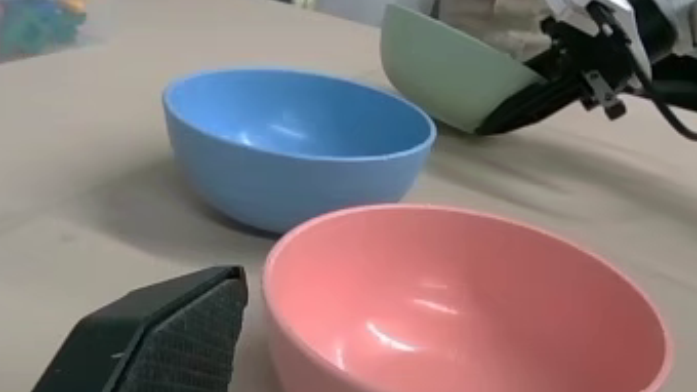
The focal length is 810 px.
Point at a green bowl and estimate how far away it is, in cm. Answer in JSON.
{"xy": [449, 72], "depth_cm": 54.0}
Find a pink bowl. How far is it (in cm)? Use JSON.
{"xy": [462, 356], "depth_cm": 31.1}
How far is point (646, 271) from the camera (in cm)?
42.7
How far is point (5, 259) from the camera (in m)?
0.336
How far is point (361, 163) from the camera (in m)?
0.354
